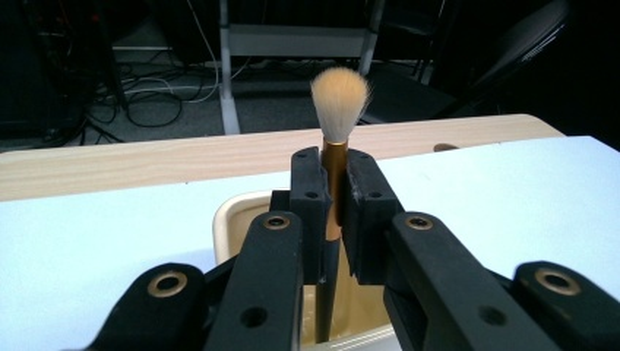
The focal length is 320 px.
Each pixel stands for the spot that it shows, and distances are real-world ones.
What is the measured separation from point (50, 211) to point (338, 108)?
0.960 feet

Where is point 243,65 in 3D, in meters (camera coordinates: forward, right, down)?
(1.901, -0.397, -0.663)

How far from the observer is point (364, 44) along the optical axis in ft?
5.377

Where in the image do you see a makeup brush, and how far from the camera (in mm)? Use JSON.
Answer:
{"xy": [337, 110], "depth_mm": 89}

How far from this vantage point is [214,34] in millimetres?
1797

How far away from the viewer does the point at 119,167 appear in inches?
13.42

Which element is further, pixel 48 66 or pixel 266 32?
pixel 266 32

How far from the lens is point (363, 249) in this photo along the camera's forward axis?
8.5 centimetres

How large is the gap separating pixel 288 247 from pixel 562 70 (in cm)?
130.6

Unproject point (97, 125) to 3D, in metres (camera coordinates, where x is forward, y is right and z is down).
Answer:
(1.410, -0.950, -0.226)

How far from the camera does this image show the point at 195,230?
268mm

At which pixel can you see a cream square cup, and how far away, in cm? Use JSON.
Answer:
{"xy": [234, 220], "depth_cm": 15.6}

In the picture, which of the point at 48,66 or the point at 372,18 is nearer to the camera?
the point at 48,66

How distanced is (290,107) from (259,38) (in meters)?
0.391

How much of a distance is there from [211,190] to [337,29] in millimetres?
1484

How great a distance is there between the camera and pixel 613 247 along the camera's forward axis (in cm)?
31.4

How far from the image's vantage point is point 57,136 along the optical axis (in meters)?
1.281

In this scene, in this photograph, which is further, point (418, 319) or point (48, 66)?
point (48, 66)

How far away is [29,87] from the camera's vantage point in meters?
1.151
